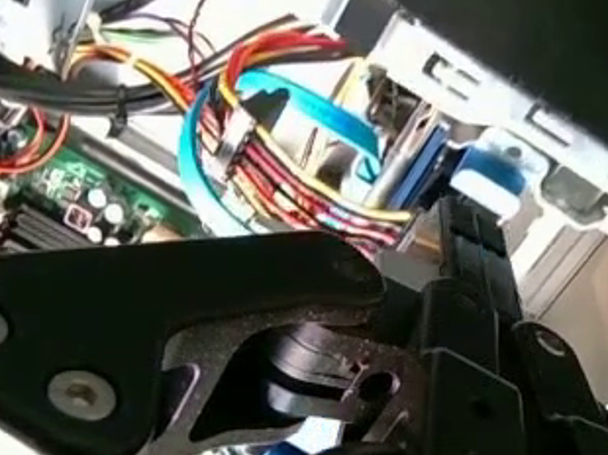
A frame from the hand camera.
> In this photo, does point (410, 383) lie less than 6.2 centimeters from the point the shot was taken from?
no
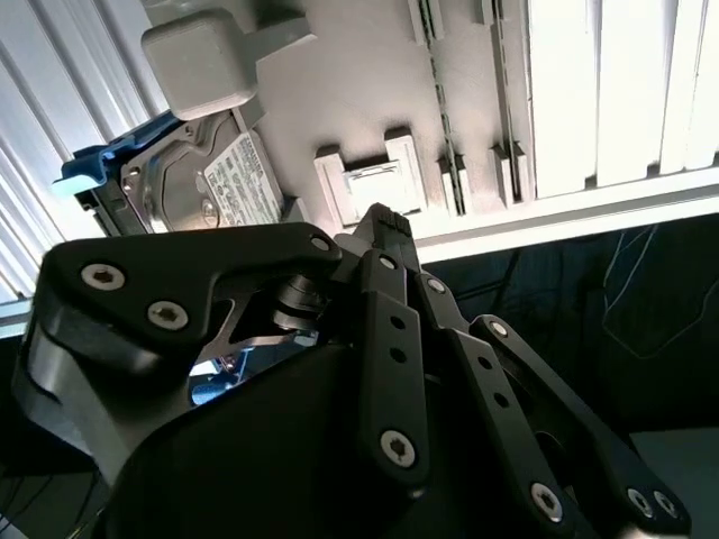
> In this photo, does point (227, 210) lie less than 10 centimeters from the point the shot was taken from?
no
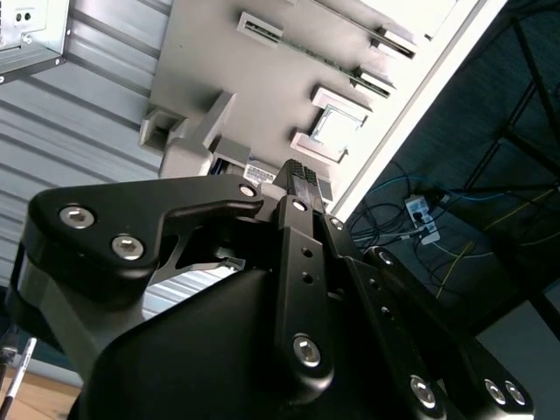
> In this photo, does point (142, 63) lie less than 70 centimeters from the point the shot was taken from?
yes
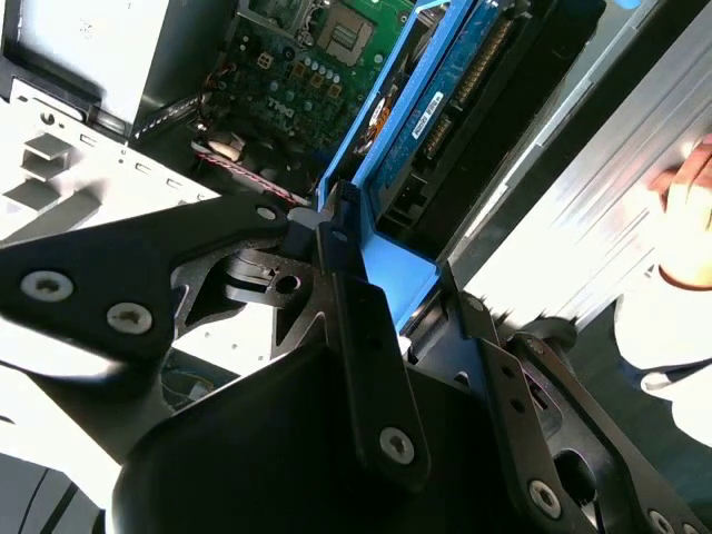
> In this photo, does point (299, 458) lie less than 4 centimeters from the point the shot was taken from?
no
